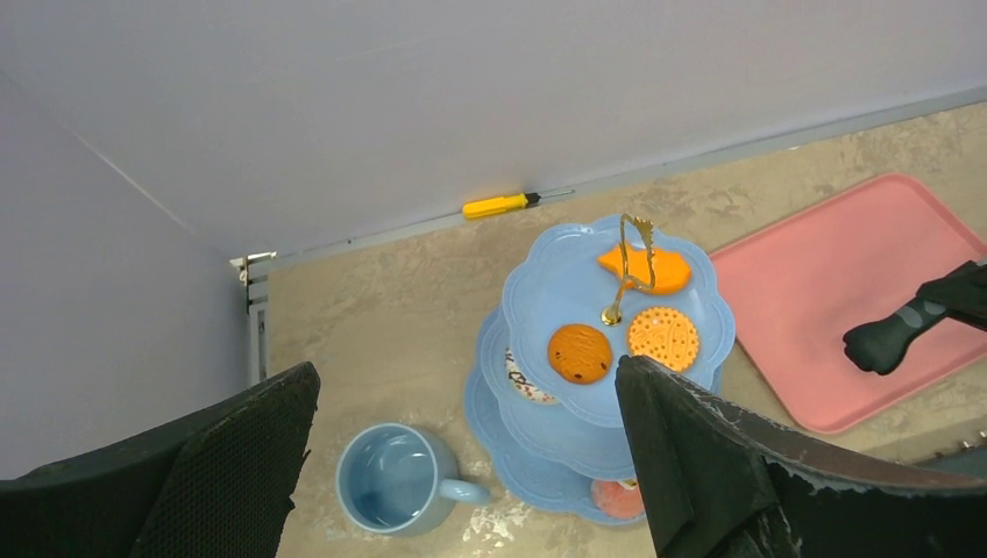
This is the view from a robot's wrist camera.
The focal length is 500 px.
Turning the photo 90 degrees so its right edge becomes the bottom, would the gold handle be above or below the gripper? Below.
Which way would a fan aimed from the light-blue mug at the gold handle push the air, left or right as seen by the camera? Right.
